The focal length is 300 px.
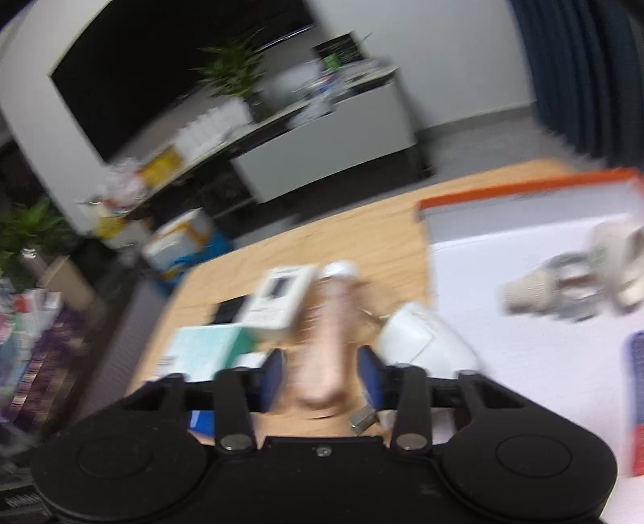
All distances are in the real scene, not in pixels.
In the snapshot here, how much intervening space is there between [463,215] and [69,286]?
0.663 m

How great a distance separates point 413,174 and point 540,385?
3.745 ft

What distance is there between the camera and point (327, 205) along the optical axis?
125.0 cm

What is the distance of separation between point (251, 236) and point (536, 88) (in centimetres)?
154.2

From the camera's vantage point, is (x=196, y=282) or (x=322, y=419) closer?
(x=322, y=419)

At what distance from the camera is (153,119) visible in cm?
118.4

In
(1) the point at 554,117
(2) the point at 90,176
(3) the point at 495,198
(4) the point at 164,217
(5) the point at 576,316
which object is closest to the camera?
(5) the point at 576,316

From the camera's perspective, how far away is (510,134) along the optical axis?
42.35 inches

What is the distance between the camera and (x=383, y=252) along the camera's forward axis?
0.292 metres

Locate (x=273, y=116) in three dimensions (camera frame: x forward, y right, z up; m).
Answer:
(1.052, -0.202, 0.661)

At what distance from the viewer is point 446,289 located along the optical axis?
0.226 meters

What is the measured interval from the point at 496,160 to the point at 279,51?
1.051 m

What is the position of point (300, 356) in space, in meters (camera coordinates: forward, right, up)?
(0.245, -0.020, -0.061)

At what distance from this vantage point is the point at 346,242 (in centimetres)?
33.0

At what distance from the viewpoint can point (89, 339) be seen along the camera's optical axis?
14.20 inches

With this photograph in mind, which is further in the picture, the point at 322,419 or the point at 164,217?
the point at 164,217

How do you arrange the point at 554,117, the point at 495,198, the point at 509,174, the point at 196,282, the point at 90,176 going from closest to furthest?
1. the point at 495,198
2. the point at 509,174
3. the point at 196,282
4. the point at 554,117
5. the point at 90,176

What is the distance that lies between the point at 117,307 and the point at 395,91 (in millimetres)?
933

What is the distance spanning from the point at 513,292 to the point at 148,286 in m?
0.705

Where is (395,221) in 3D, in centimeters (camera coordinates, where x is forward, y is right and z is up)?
(31.9, 7.9, 6.7)

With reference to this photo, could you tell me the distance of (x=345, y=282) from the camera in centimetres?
24.8
